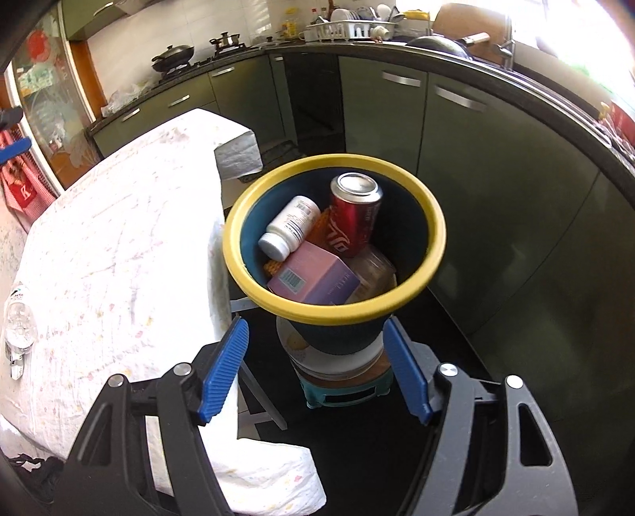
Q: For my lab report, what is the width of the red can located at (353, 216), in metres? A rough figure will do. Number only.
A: 0.06
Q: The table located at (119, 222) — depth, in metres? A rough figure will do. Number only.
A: 0.23
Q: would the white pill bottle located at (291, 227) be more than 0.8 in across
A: Yes
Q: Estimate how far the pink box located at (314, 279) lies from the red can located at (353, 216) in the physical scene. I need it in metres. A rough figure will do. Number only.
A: 0.09
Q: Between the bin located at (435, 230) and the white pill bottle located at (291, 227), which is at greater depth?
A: white pill bottle
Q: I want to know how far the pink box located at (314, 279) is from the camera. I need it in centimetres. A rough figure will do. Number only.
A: 26
